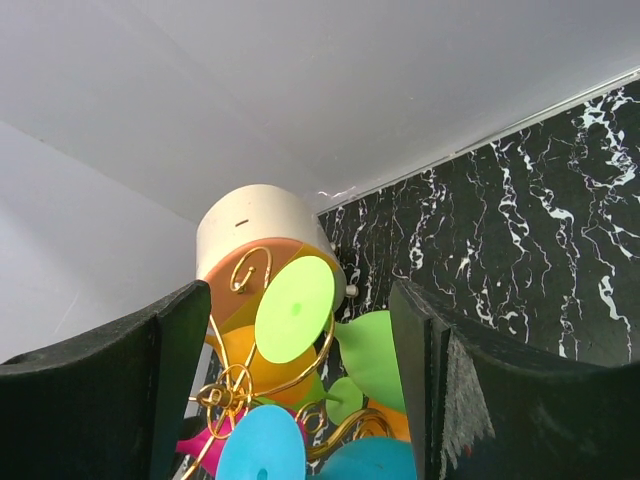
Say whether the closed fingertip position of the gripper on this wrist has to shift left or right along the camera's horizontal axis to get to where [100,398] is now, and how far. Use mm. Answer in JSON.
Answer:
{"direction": "left", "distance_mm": 34}

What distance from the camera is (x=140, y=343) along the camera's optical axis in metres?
0.090

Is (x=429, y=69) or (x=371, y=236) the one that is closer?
(x=429, y=69)

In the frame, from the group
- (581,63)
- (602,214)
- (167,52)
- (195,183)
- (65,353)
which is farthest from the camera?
(195,183)

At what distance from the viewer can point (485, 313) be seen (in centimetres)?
52.7

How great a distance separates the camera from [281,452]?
21.1cm

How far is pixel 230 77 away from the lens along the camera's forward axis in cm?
65.9

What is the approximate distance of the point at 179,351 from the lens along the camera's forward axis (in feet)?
0.377

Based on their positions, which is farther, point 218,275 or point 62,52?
point 62,52

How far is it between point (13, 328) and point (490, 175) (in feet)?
2.871

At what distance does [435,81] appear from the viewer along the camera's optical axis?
0.611 metres

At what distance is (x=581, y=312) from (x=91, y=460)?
512mm

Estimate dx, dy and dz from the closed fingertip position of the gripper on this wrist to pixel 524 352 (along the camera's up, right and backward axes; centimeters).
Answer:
(-0.5, 4.9, 7.2)

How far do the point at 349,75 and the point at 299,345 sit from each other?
51.3 centimetres

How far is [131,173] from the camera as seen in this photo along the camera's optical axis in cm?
89.2

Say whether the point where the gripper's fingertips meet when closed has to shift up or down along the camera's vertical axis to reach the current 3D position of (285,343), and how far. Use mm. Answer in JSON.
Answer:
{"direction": "down", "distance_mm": 46}

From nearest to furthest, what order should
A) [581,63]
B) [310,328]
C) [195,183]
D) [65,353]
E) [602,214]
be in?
[65,353] → [310,328] → [602,214] → [581,63] → [195,183]

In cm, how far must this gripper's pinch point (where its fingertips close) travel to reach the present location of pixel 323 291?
9.8

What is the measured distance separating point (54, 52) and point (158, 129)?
0.199 m

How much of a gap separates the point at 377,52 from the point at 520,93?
23.2cm

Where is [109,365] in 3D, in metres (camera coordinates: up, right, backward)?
(-0.024, -0.042, -0.077)

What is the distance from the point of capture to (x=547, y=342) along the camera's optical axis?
459mm

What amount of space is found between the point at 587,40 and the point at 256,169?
60.2cm

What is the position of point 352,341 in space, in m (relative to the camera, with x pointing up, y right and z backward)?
(-0.073, 0.024, -0.293)

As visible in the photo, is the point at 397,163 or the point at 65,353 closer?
the point at 65,353

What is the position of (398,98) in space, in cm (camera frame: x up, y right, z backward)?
(24.0, 12.9, -64.8)

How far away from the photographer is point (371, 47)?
581mm
